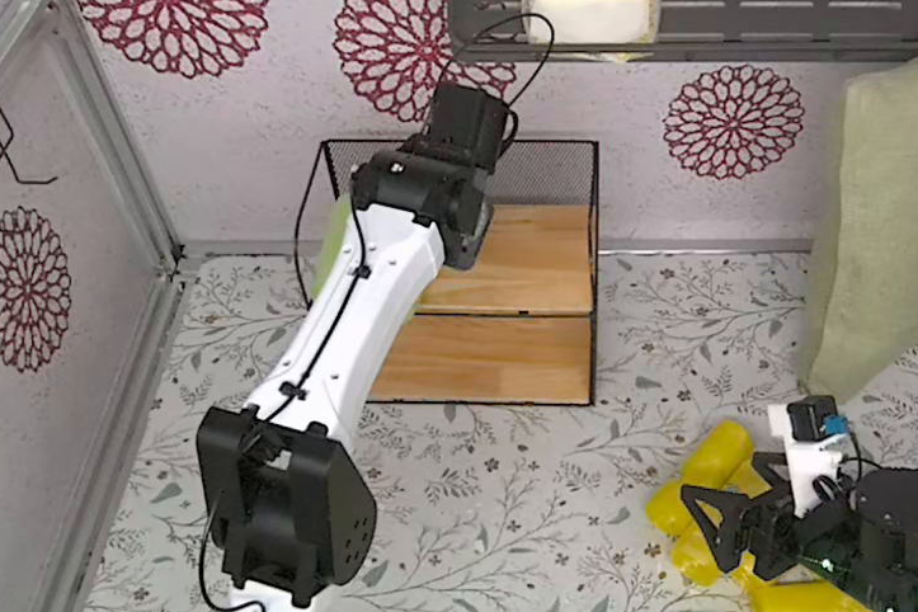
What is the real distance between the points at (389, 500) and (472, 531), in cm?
9.8
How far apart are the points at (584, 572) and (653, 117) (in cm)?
54.9
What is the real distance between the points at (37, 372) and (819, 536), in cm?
80.8
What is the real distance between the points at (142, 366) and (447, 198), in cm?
66.8
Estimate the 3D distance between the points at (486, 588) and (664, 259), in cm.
50.3
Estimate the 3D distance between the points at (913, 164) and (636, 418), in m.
0.406
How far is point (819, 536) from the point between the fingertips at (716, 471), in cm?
12.8
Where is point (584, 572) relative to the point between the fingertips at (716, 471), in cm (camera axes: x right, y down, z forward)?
-11.5, 11.7, 11.4
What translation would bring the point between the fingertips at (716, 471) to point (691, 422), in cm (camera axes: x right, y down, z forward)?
0.7, -2.3, 22.9
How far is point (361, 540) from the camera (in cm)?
63.4
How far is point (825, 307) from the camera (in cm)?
99.5
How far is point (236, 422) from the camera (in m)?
0.581
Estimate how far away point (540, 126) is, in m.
1.149
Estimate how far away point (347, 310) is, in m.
0.622
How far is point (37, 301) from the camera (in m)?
0.991
